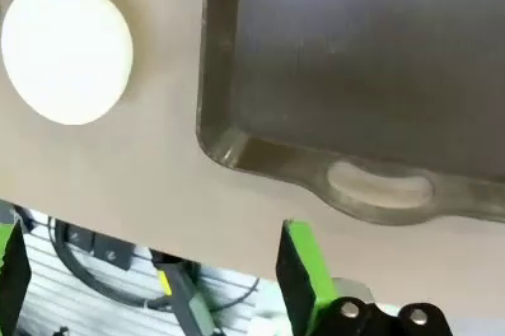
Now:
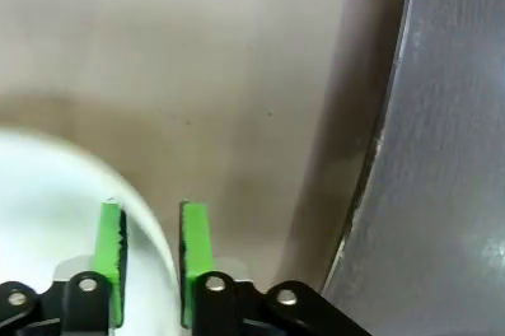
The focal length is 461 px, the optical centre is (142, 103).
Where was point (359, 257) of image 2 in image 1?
[247, 42]
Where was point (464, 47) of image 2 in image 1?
out of view
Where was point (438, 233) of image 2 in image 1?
[300, 31]
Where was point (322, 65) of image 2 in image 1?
out of view
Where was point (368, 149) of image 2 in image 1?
out of view
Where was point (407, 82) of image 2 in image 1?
out of view
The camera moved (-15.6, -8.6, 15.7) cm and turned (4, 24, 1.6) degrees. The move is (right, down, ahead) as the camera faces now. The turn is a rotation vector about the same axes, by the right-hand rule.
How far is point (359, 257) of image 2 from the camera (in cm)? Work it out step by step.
Same point in image 1: (247, 42)
Lens distortion: too large to triangulate
Depth ≈ 17.3 cm
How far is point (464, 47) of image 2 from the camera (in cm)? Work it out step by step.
Same point in image 1: out of view, so can't triangulate
Depth ≈ 14.5 cm
